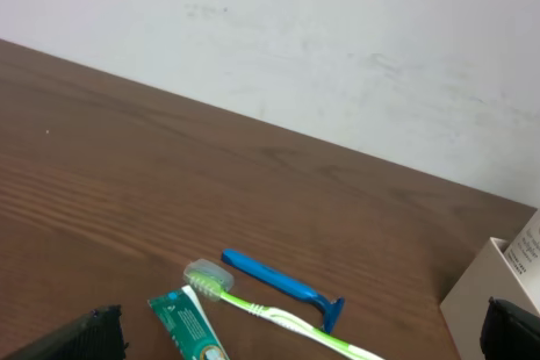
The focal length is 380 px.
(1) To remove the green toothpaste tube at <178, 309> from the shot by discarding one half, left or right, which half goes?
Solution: Left
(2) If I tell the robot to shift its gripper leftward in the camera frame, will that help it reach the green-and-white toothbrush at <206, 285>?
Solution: Yes
